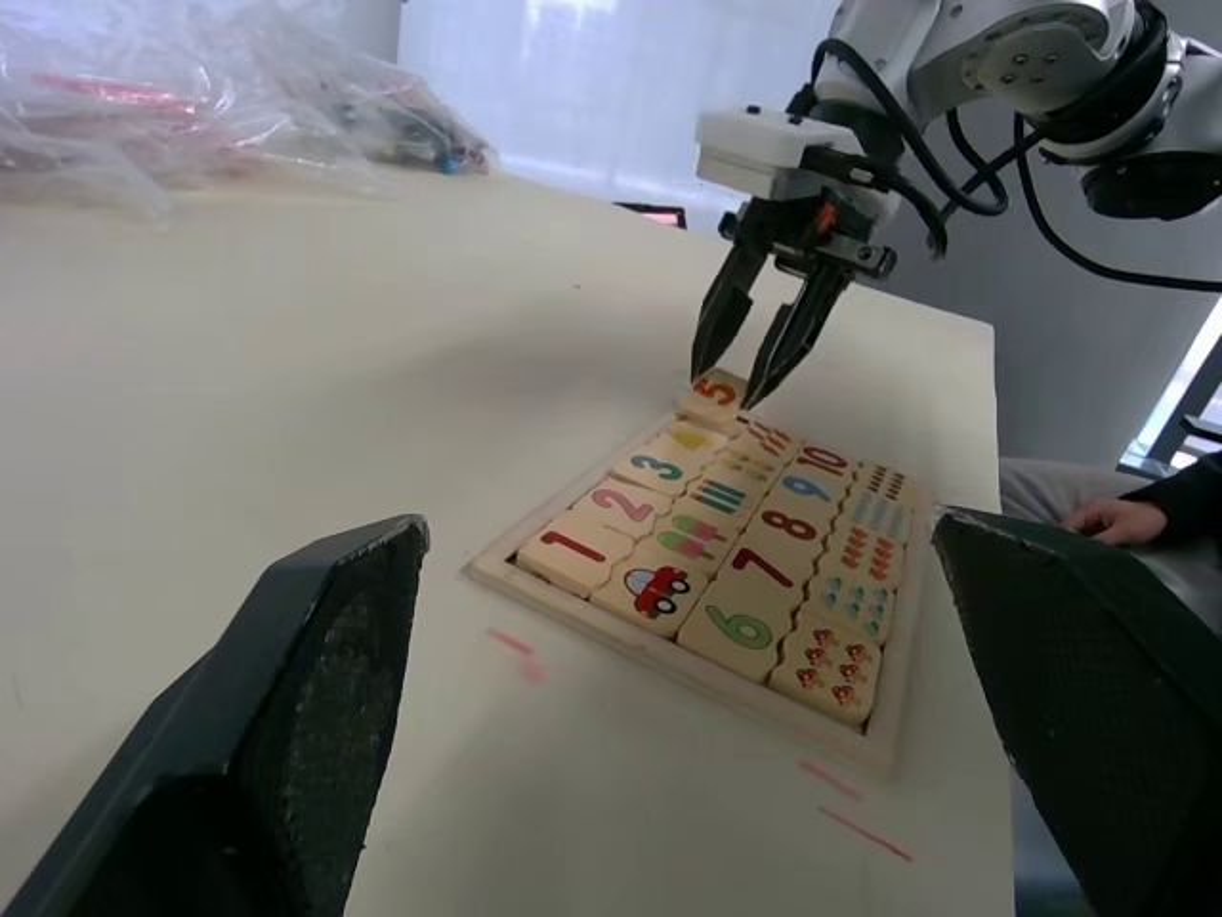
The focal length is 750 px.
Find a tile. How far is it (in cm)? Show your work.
Pixel: (575, 553)
Edge pixels: (537, 534), (610, 571)
Apparent size = sqrt((610 - 537)^2 + (571 - 534)^2) = 82 px
Physical size: about 2.7 cm
Distance from the camera = focal length * physical size / apparent size = 750 * 2.7 / 82 = 24.7 cm
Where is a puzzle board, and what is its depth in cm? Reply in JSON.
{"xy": [739, 554], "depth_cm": 25.9}
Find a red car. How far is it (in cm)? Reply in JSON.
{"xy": [659, 583], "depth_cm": 23.4}
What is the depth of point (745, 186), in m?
0.298
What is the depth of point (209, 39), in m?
0.581
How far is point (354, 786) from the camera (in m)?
0.076
